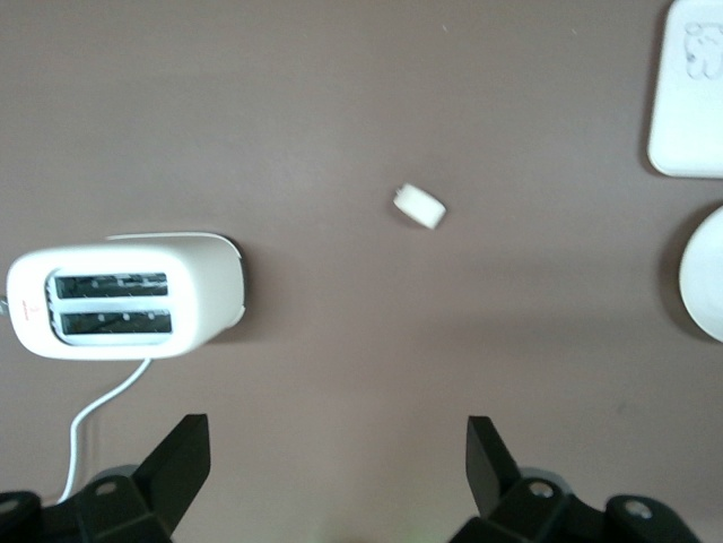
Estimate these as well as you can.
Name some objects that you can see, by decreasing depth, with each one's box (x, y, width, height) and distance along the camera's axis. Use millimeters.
- white power adapter: [393, 183, 53, 47]; 559 mm
- white power adapter: [648, 0, 75, 178]; 556 mm
- white power adapter: [7, 233, 238, 127]; 501 mm

